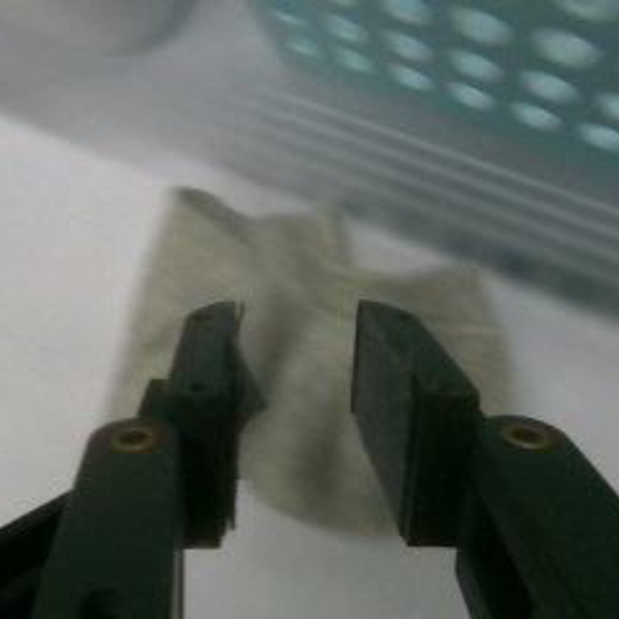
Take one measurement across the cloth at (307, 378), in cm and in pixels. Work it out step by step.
Real span ≈ 6.7 cm
Edges: (260, 497), (352, 270)
Span in pixels = √((352 − 260)² + (497 − 270)²) = 245 px
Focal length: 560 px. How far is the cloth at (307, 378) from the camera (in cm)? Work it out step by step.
Distance = focal length × real span ÷ span in pixels = 560 × 6.7 ÷ 245 = 15.3 cm
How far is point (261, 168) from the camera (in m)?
0.166
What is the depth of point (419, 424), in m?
0.073
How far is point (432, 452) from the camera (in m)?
0.074
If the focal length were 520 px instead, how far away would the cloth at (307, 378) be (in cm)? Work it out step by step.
Distance = focal length × real span ÷ span in pixels = 520 × 6.7 ÷ 245 = 14.2 cm
